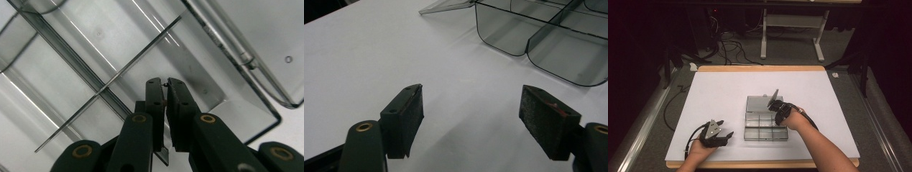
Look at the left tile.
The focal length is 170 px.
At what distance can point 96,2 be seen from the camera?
0.340ft

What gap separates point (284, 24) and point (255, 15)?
0.71 inches

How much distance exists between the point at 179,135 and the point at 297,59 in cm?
9.3

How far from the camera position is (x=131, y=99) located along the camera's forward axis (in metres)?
0.118

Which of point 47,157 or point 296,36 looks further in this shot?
point 47,157

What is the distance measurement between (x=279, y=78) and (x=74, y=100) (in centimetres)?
14.0

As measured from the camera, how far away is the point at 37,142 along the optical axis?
0.434 ft

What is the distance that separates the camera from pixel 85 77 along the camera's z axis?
4.57 inches

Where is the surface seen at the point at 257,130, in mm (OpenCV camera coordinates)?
(75, 31, 120)

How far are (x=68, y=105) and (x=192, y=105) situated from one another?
0.092m

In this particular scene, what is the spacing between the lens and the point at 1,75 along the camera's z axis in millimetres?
119

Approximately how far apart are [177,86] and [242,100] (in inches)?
2.22

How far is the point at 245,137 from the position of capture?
12.2cm

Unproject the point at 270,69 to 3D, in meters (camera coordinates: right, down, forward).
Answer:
(0.076, -0.011, 0.109)

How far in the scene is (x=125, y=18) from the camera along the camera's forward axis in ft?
0.346

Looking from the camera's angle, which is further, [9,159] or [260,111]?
[9,159]

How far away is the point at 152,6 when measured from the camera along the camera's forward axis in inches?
4.05

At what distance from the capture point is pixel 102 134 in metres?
0.127

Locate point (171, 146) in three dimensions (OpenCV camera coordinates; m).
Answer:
(0.014, 0.044, 0.123)

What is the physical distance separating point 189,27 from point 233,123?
0.241 feet
